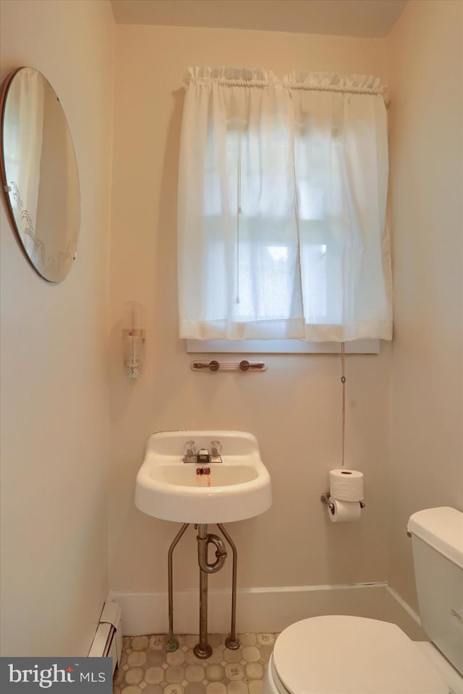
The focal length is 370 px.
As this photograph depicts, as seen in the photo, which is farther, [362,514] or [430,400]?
[362,514]

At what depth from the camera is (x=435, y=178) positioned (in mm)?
1374

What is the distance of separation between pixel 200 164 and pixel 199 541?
58.8 inches

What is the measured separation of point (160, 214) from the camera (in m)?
1.64

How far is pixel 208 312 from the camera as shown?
1506 millimetres

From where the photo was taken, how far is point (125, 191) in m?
1.63

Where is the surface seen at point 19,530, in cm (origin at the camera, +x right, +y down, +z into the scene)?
(-47, 40, 82)

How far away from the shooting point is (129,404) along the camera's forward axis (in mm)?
1613

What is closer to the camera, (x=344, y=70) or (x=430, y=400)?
(x=430, y=400)

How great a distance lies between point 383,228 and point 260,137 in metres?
0.64

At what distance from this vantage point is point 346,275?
156 centimetres

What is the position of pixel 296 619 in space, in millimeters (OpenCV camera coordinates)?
(282, 1185, 1625)

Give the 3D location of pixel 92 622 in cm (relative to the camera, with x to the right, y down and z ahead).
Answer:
(-50, 99, 134)

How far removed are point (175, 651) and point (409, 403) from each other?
1.38 m

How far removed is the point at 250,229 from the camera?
153 centimetres

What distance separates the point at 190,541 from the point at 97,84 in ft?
6.14

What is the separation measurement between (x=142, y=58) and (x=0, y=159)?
1.32m

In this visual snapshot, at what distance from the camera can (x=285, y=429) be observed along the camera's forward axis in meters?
1.65

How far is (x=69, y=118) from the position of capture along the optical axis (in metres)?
1.13

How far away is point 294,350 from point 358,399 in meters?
0.36
